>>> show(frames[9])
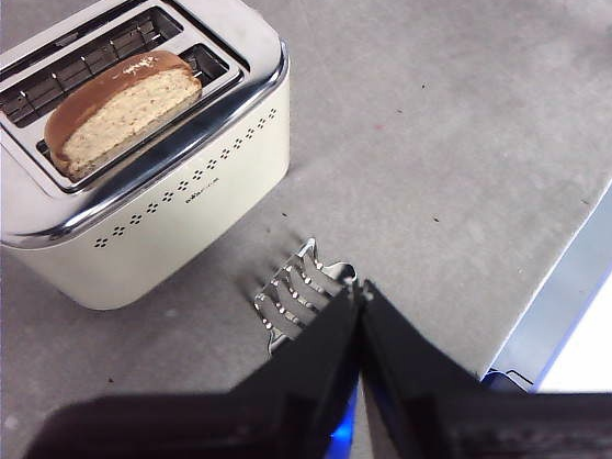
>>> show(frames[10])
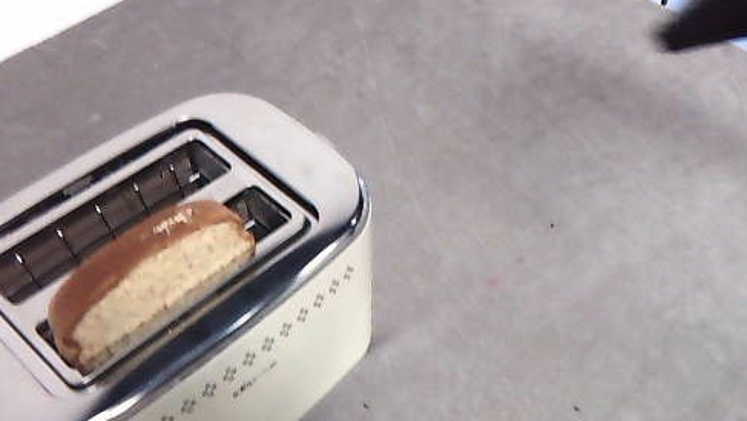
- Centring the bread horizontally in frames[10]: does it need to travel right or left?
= right
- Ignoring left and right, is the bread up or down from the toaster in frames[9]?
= up
